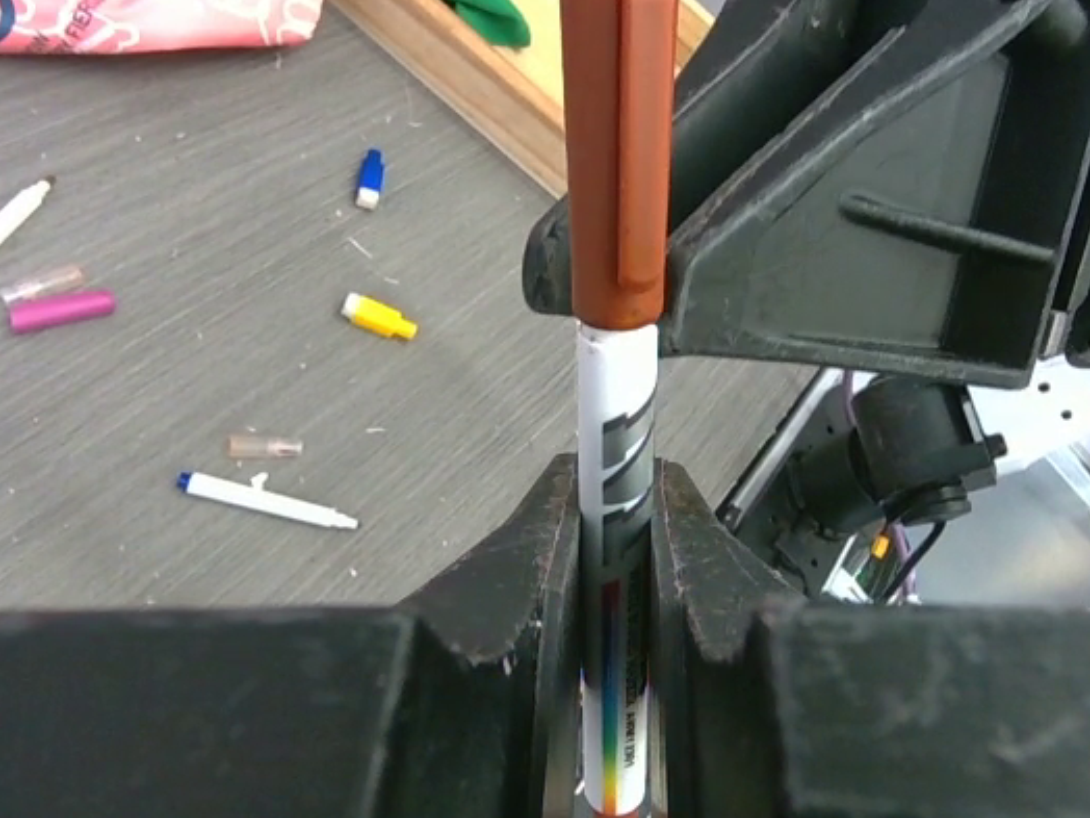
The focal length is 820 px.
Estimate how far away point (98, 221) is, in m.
0.405
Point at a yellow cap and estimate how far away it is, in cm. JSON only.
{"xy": [377, 317], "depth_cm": 45.2}
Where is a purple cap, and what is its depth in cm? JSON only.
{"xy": [57, 313], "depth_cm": 37.1}
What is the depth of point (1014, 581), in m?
0.656
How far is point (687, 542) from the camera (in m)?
0.102
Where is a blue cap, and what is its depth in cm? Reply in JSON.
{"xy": [369, 184], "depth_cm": 48.5}
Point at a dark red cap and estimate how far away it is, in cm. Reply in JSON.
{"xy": [616, 107], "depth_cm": 8.1}
